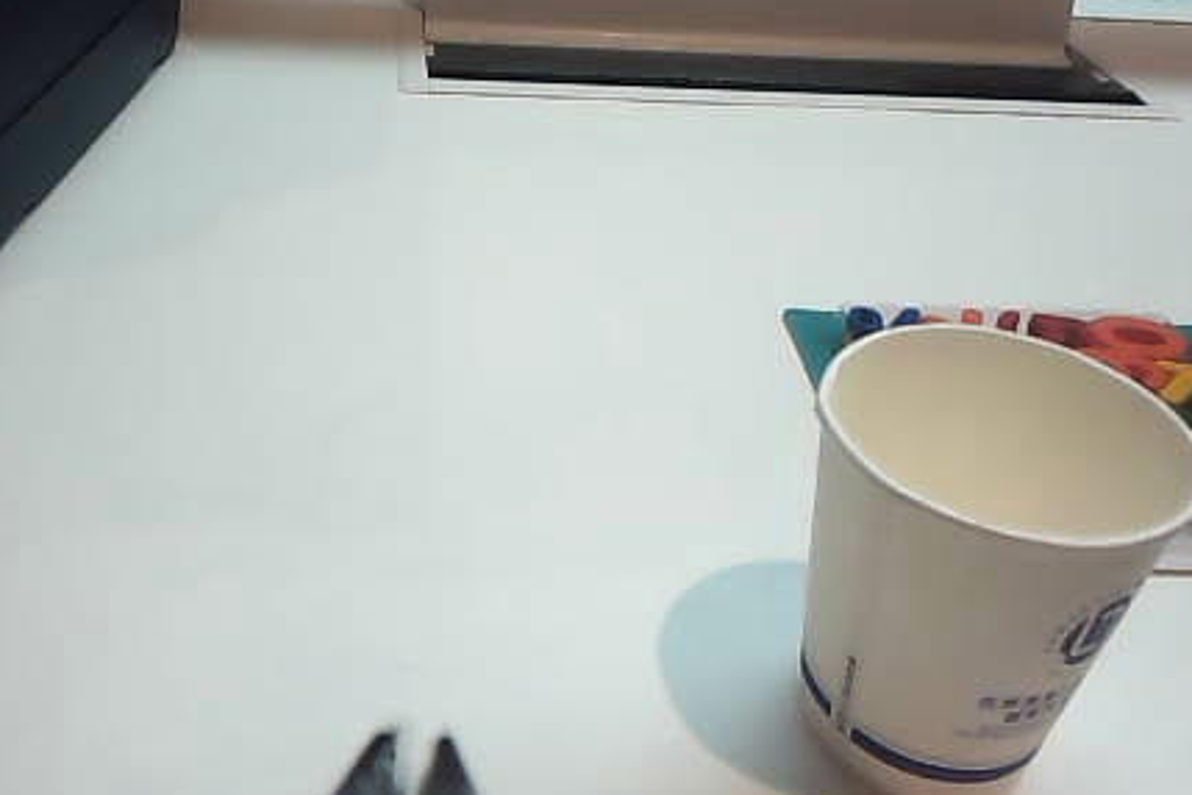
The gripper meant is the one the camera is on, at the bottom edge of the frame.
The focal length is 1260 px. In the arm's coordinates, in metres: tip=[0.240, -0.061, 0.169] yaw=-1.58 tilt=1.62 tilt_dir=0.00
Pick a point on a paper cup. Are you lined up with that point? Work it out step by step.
Paper cup: at (982, 557)
Where the gripper would land, going straight down: below the image
Offset right in the image ≈ 0.093 m
Offset up in the image ≈ 0.116 m
Image right, in the arm's axes = (cos(yaw), sin(yaw)) = (cos(-1.58), sin(-1.58)) = (-0.009, -1.000)
Image up, in the arm's axes = (-sin(yaw), cos(yaw)) = (1.000, -0.009)
Move = offset right × image right + offset up × image up = 0.093 × (-0.009, -1.000) + 0.116 × (1.000, -0.009) = (0.115, -0.094) m
New position = tip + move = (0.240, -0.061) + (0.115, -0.094) = (0.355, -0.155) m
Distance to move = √(0.115² + (-0.094)²) = 0.149 m
Lined up (within 0.02 m)? 0.149 ≥ 0.02, so no
